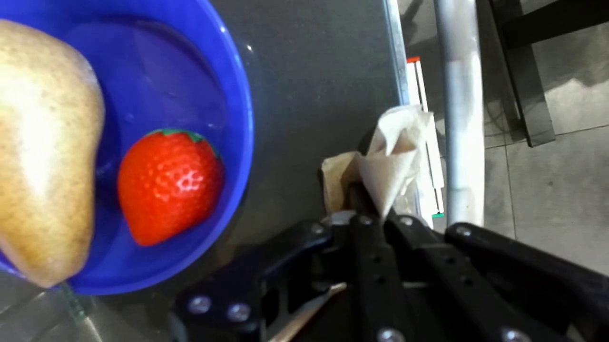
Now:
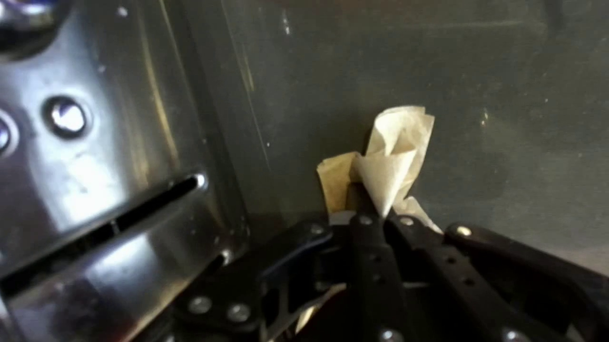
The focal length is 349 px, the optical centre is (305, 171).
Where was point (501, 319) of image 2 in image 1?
on the gripper
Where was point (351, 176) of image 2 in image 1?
moved
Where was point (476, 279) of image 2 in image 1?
on the gripper
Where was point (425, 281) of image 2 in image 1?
on the gripper
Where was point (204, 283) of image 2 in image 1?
on the gripper
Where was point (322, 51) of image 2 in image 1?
out of view
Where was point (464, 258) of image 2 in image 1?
on the gripper
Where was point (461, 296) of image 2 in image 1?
on the gripper
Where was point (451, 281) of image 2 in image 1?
on the gripper
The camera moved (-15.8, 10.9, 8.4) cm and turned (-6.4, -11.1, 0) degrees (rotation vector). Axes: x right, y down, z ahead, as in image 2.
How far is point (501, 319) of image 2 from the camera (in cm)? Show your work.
In image 1: it moves with the camera, so can't triangulate
Depth by eye ≈ 7.3 cm
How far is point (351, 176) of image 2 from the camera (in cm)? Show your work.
In image 1: it moved, so can't triangulate
Depth by eye ≈ 16.0 cm
